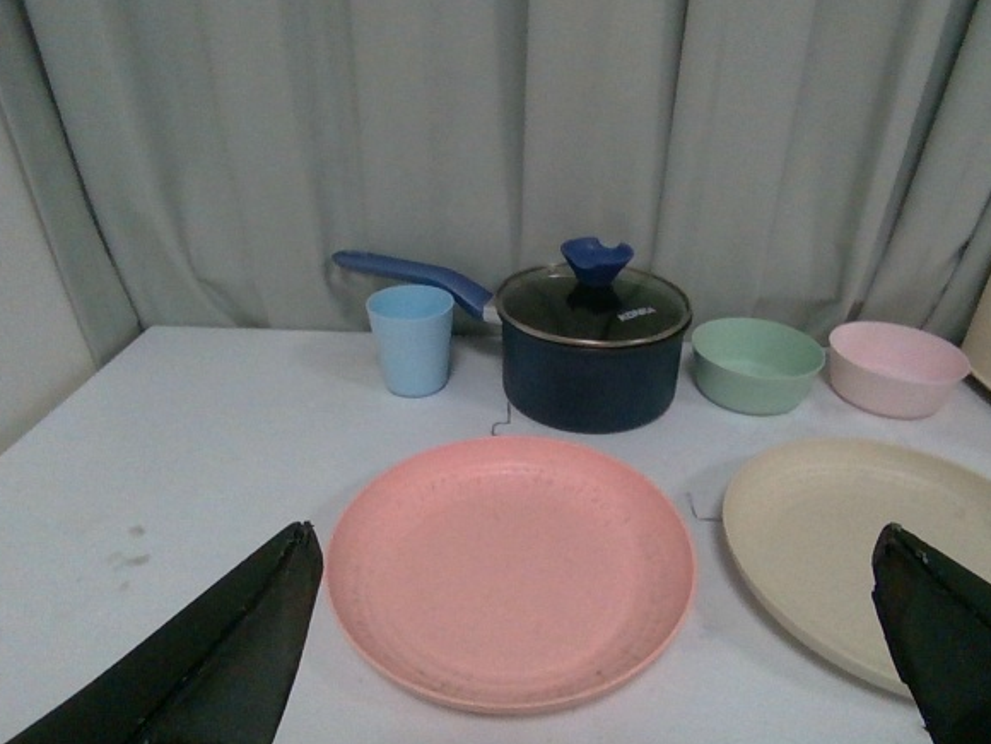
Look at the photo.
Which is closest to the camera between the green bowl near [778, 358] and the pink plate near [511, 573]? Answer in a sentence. Comparing how far the green bowl near [778, 358] and the pink plate near [511, 573] are from the camera, the nearer is the pink plate.
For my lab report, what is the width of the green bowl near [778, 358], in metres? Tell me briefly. The green bowl near [778, 358] has a width of 0.111 metres.
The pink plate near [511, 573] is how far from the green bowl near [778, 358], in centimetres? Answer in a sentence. The estimated distance from the pink plate near [511, 573] to the green bowl near [778, 358] is 36.8 centimetres.
